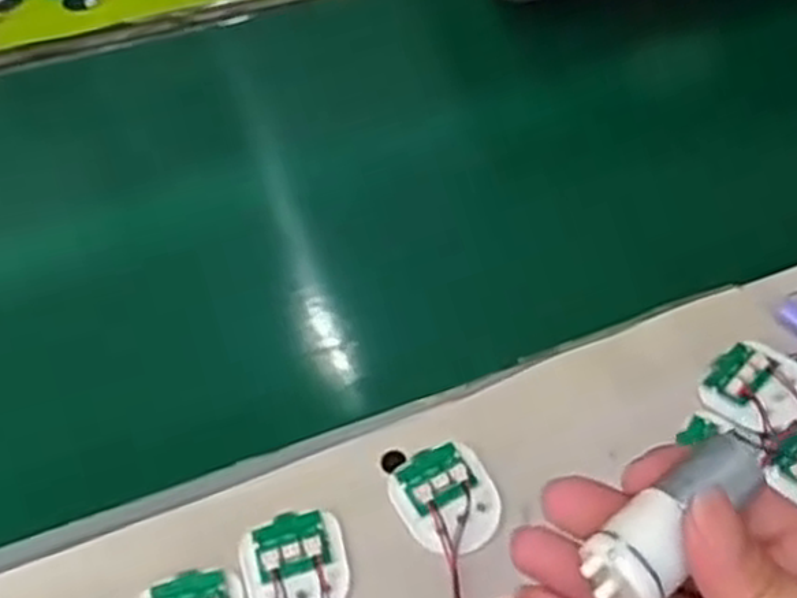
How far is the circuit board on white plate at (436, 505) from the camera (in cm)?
49.0
